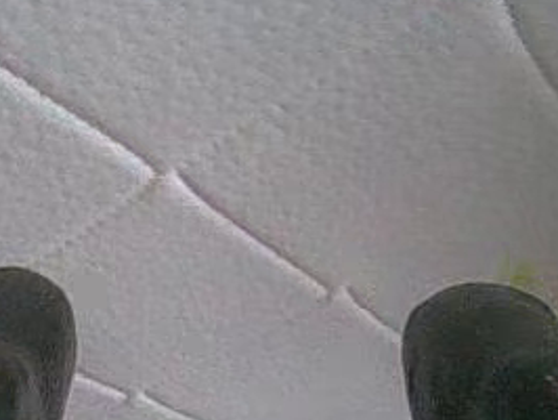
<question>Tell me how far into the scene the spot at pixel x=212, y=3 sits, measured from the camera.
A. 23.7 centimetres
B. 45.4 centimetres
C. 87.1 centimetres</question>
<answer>A</answer>
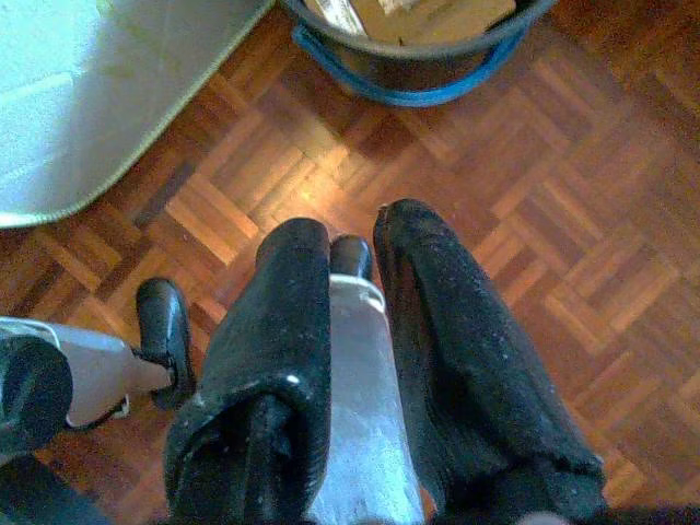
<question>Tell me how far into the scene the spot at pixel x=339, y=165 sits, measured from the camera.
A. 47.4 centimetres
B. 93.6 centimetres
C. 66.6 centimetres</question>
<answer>C</answer>
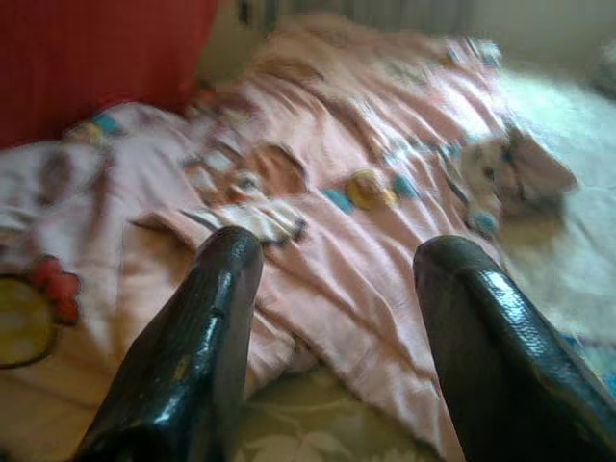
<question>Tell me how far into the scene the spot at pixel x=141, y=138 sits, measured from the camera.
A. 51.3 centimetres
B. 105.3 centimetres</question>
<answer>A</answer>
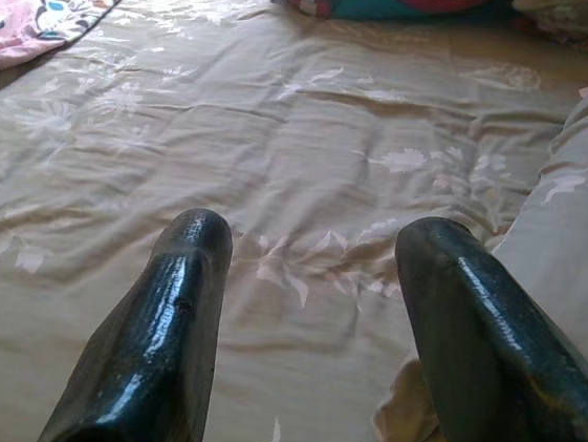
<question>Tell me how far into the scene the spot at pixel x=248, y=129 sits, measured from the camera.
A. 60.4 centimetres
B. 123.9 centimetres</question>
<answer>A</answer>
